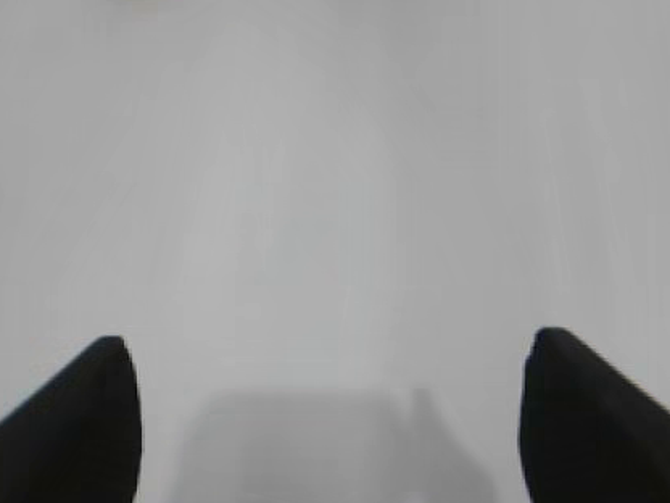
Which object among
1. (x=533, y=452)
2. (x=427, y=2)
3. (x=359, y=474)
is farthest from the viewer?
(x=427, y=2)

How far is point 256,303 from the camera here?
29.6 centimetres

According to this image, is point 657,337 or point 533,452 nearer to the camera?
point 533,452

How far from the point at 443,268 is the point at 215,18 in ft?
0.534

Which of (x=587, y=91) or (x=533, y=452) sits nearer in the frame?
(x=533, y=452)

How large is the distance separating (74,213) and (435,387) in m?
0.155

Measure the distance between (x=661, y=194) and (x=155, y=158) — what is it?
205mm

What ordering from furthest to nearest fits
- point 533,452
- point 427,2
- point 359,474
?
point 427,2 > point 359,474 > point 533,452

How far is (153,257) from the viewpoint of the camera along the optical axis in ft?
0.989

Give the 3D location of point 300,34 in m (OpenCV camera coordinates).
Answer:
(-0.016, -0.099, 0.358)

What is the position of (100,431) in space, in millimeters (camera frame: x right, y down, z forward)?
(-30, 23, 103)

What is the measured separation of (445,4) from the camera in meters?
0.368

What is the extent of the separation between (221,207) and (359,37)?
0.351ft

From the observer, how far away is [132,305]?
29.6cm

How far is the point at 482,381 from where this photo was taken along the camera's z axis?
10.94 inches

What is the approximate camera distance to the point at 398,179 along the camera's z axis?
12.54 inches

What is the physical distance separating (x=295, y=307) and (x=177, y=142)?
8.9 centimetres

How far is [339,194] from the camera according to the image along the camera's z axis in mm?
315

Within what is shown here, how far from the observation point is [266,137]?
0.329m

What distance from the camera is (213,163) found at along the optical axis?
32.3 centimetres

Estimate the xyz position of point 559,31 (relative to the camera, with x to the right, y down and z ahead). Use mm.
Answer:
(103, -100, 358)

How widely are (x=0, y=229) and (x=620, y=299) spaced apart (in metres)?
0.239

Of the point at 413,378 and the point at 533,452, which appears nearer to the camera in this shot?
the point at 533,452
